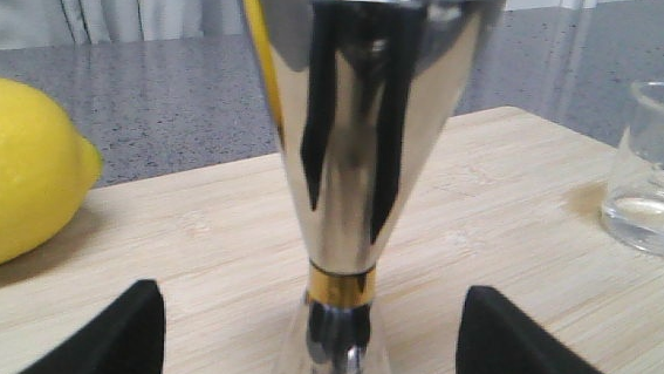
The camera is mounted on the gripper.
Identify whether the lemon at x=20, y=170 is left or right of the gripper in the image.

left

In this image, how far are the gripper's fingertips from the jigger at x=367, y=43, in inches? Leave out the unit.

2.4

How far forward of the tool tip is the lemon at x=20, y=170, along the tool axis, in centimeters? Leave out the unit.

7.4

